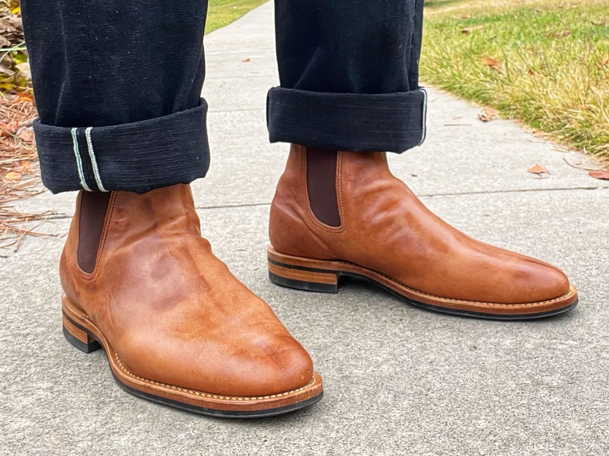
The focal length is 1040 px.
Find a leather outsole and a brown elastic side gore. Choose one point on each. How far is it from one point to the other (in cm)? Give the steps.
Leather outsole: pixel (337, 270), depth ≈ 104.0 cm
Brown elastic side gore: pixel (91, 227), depth ≈ 90.4 cm
Offset in the image plane ≈ 22.3 cm
Depth offset = 104.0 − 90.4 = 13.6 cm
Total distance = √(offset in the image plane² + depth offset²) = √(22.3² + 13.6²) = 26.1 cm
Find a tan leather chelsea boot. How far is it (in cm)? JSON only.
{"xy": [395, 242], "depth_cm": 99.5}
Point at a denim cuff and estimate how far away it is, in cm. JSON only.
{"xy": [125, 153], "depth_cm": 83.2}
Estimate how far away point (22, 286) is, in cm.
107.7
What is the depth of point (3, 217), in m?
1.324
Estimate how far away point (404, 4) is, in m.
0.947
